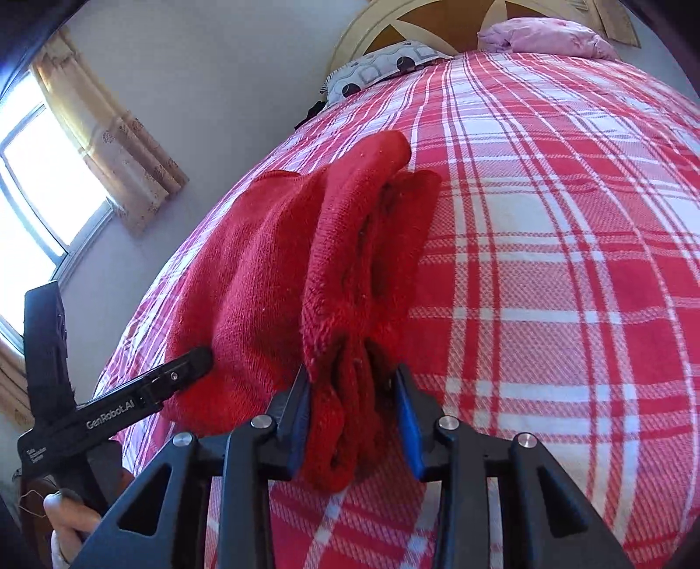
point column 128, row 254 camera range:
97 centimetres
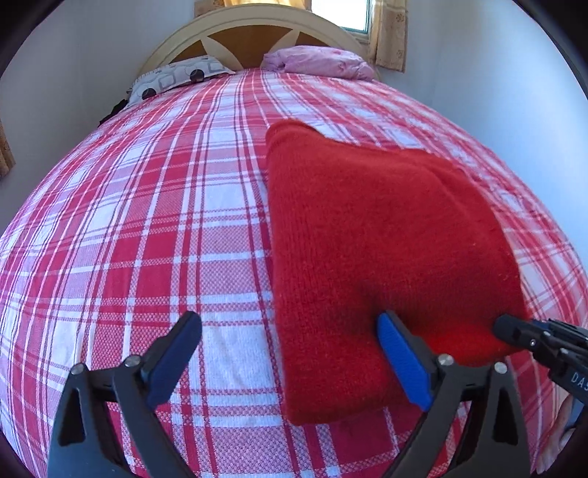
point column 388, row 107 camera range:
53 centimetres
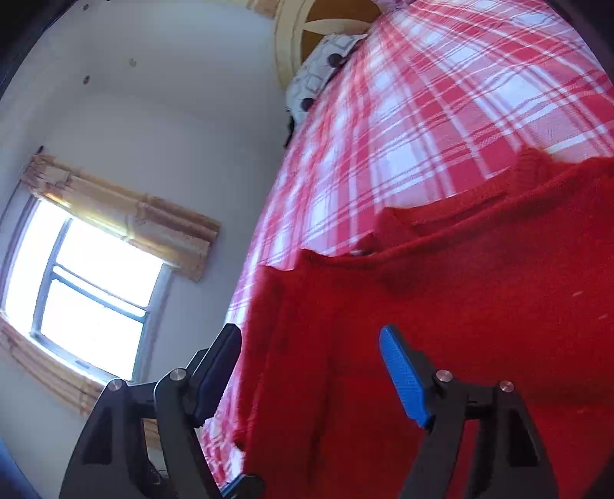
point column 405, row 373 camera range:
8 centimetres
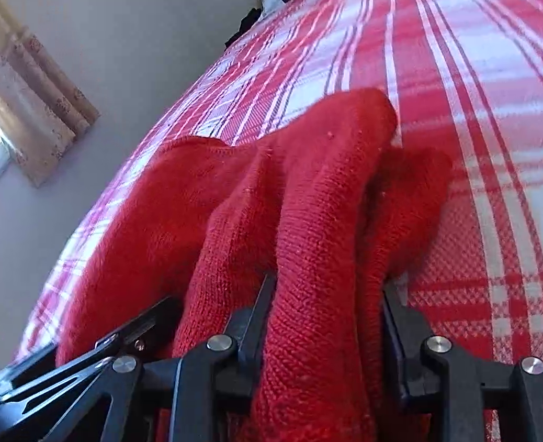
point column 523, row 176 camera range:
11 centimetres
